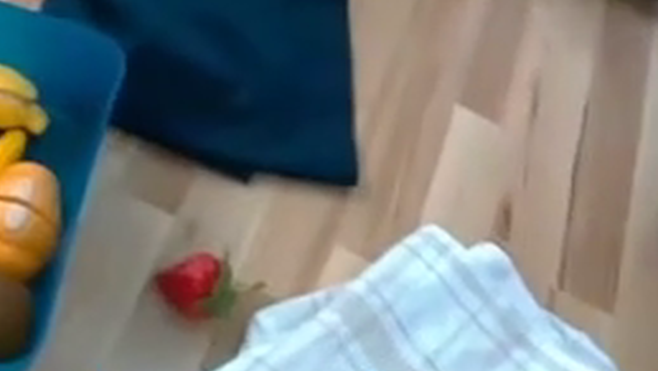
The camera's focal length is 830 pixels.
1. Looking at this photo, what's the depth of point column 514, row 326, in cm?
The depth is 47.5 cm.
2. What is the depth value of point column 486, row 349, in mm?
Close to 461 mm.
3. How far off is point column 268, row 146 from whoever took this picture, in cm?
About 49.4 cm from the camera.
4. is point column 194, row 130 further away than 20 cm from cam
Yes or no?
yes
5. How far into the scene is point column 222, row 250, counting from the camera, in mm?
Its depth is about 451 mm.
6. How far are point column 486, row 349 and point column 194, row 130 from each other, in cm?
Around 20.3 cm, point to point.
